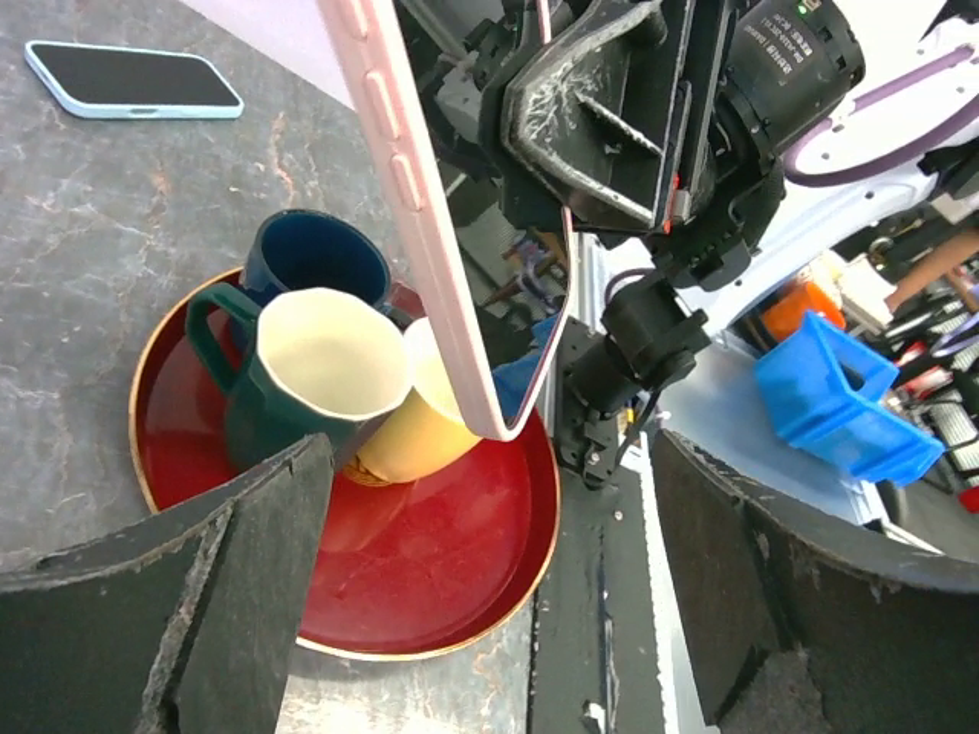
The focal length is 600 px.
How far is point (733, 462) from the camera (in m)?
0.688
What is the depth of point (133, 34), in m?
0.541
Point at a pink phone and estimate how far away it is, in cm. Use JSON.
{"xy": [395, 61], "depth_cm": 9.2}
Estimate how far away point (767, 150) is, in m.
0.275
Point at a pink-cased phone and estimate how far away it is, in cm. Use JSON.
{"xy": [361, 26], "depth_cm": 8.8}
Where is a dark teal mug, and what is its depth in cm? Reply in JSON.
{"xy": [328, 363], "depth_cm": 30.6}
